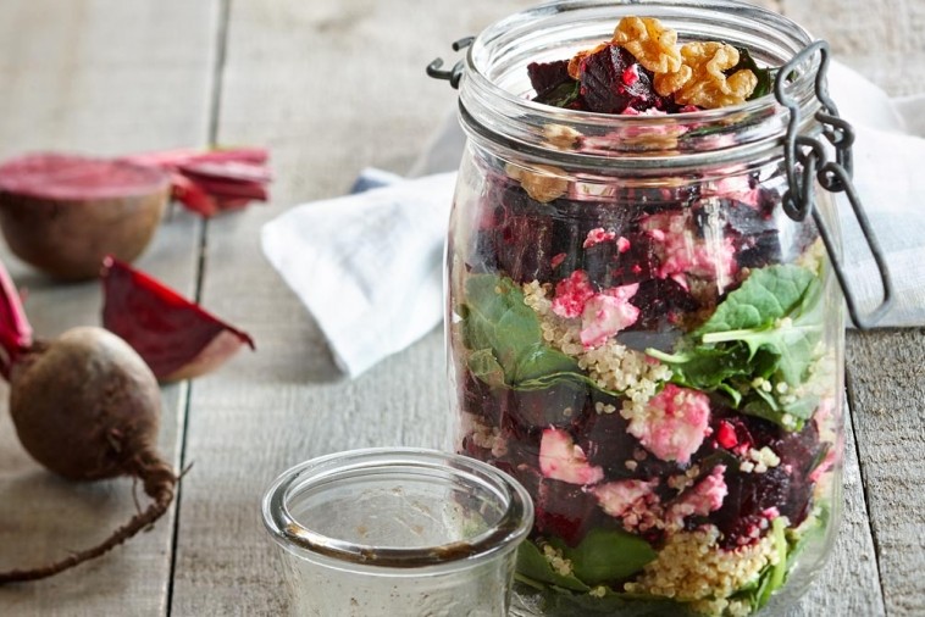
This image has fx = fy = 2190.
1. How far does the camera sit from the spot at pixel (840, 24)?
93.4 cm
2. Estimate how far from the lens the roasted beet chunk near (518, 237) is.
57.4 cm
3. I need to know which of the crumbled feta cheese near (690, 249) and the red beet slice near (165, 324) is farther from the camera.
the red beet slice
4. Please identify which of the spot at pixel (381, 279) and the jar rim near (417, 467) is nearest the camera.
the jar rim near (417, 467)
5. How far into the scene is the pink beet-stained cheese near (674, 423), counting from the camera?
55.6 cm
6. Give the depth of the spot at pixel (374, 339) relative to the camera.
76.8 cm
